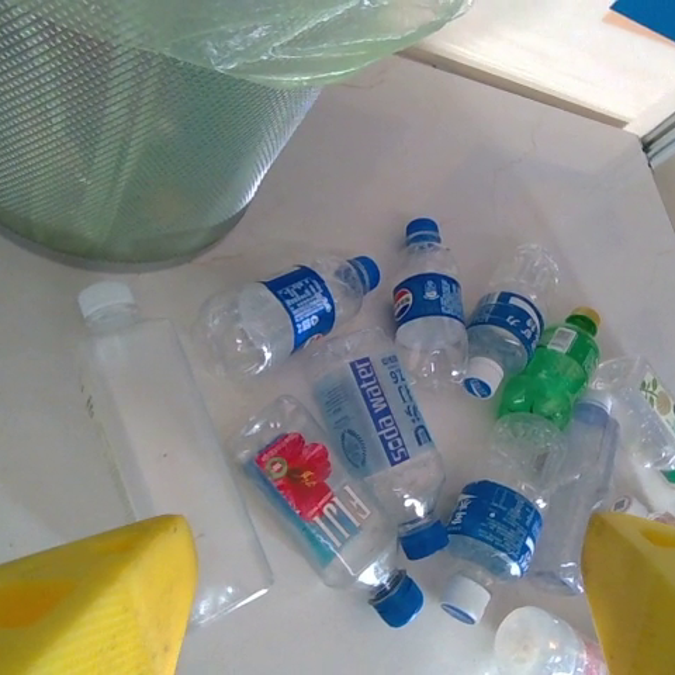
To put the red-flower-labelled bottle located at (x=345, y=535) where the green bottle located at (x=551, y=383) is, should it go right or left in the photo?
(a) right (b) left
(a) right

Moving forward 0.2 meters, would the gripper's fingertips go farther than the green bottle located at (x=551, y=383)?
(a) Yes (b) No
(b) No

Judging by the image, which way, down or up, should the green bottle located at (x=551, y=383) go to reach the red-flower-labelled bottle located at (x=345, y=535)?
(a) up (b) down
(b) down

